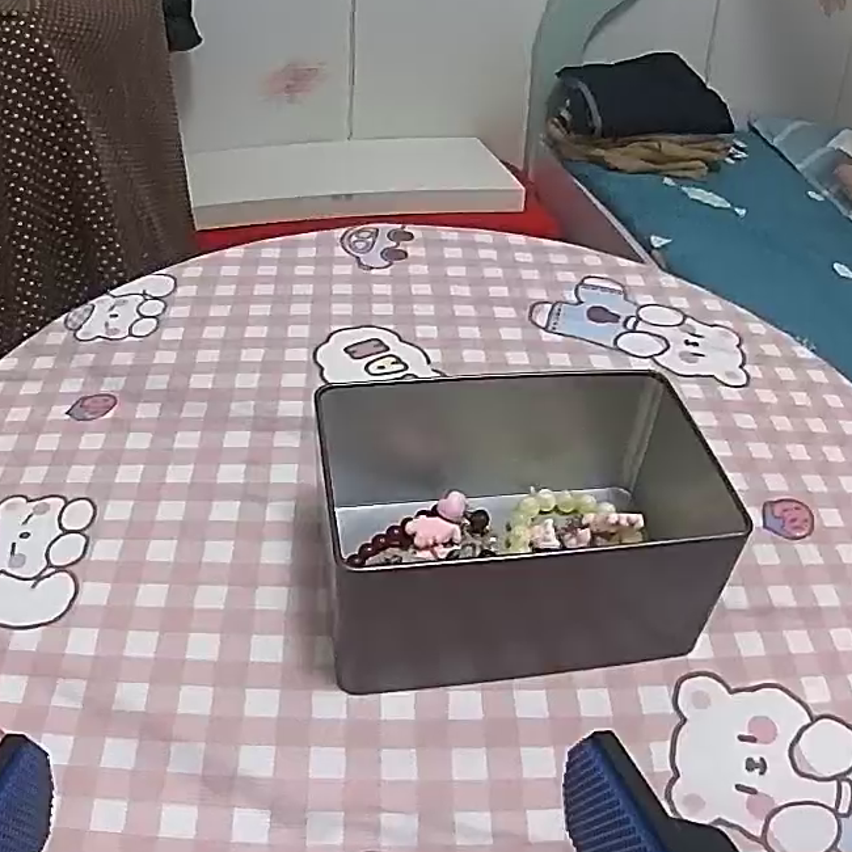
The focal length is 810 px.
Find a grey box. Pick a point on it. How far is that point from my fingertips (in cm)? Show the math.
Where the fingertips would meet: at (316, 744), depth ≈ 13.1 cm
Grey box: at (620, 439), depth ≈ 32.6 cm
Ahead = object depth - fingertip depth = 32.6 - 13.1 = 19.5 cm
Right of the fingertips ≈ 12.9 cm
Down from the fingertips ≈ -7.5 cm
Distance = √(ahead² + right² + down²) = √(19.5² + 12.9² + (-7.5)²) = 24.6 cm
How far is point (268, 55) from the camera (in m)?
1.402
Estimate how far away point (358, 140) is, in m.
1.557
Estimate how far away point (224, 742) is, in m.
0.277
